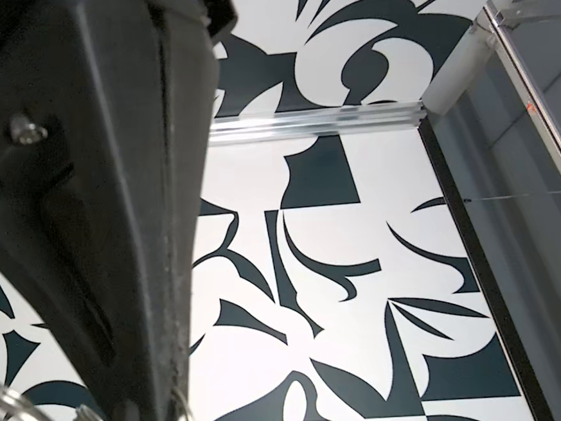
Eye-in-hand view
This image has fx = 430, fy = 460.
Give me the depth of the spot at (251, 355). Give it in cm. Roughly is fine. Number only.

67

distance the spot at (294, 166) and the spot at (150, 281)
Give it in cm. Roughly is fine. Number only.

79

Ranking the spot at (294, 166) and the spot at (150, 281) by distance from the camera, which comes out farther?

spot at (294, 166)

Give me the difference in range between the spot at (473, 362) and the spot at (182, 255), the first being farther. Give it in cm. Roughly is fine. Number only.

65

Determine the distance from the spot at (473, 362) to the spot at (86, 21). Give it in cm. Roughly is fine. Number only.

77

